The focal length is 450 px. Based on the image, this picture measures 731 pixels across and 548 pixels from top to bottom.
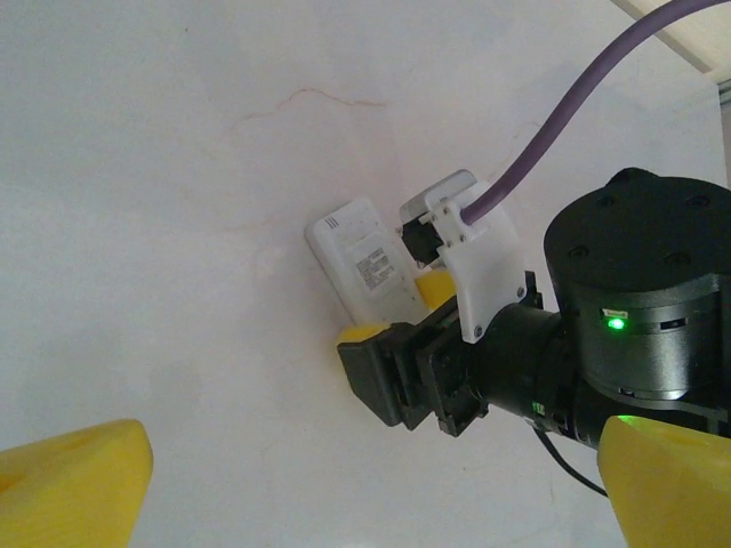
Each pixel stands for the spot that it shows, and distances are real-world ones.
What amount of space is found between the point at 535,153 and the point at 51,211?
0.783 ft

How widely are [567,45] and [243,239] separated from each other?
1.472 ft

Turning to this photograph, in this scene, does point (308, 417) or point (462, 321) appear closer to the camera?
point (462, 321)

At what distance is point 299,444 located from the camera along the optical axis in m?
0.282

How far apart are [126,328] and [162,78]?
0.495 feet

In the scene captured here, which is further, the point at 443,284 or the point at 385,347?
the point at 443,284

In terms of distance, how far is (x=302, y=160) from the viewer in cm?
31.1

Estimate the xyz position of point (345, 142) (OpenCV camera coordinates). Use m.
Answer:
(-0.015, -0.097, 0.332)

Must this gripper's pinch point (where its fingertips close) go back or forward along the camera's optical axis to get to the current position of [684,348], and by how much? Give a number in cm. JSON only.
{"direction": "forward", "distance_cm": 4.3}

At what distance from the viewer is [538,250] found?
16.90 inches

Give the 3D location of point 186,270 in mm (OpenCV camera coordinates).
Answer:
(-105, -2, 262)

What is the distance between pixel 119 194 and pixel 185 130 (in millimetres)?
56

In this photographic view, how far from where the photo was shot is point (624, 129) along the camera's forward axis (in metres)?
0.549

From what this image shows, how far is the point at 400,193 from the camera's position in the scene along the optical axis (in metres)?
0.352

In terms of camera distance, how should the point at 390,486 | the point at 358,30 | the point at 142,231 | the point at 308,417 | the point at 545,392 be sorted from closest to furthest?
the point at 545,392 < the point at 142,231 < the point at 308,417 < the point at 390,486 < the point at 358,30

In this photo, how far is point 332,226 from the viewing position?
0.300 metres

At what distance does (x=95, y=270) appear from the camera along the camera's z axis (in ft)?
0.780

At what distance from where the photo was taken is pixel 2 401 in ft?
0.690

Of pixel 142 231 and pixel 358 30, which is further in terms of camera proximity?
pixel 358 30

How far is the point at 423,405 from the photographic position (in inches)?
9.70

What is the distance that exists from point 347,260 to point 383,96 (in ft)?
0.480

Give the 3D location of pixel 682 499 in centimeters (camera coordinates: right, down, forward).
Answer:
(5.0, 3.5, 7.0)

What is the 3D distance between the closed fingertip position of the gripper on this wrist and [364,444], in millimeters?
228

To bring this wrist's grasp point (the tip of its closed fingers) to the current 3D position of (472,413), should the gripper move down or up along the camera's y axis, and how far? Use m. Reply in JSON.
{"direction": "down", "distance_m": 0.042}

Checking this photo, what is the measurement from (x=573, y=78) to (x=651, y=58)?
8.13 inches

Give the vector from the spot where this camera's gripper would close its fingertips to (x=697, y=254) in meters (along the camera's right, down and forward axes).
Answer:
(0.092, -0.040, 0.032)

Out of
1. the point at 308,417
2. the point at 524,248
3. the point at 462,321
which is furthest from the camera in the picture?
the point at 524,248
